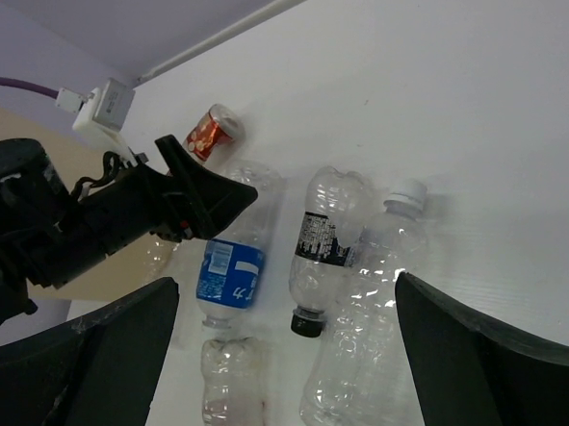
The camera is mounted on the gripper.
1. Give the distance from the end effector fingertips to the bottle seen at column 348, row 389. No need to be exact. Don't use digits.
twenty centimetres
